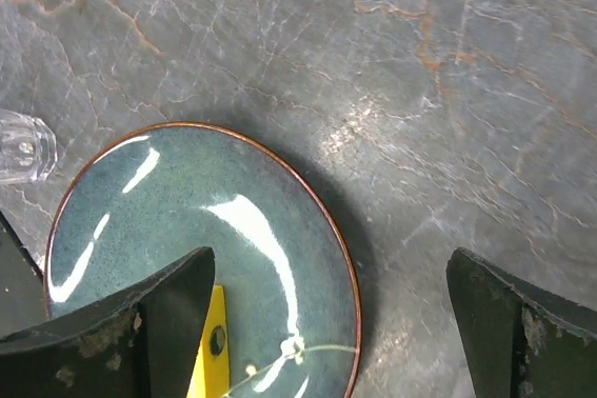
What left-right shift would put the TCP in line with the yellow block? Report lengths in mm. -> Left: 68 mm.
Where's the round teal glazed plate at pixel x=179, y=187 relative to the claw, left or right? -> Left.
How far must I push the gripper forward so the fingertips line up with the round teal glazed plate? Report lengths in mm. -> 86 mm.
